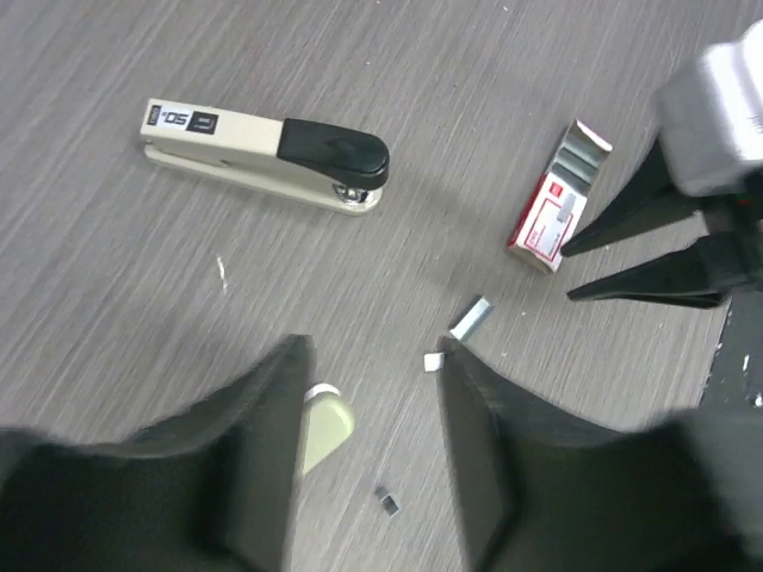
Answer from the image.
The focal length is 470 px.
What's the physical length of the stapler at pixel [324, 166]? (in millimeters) 144 mm
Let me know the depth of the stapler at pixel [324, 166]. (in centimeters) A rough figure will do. 27 cm
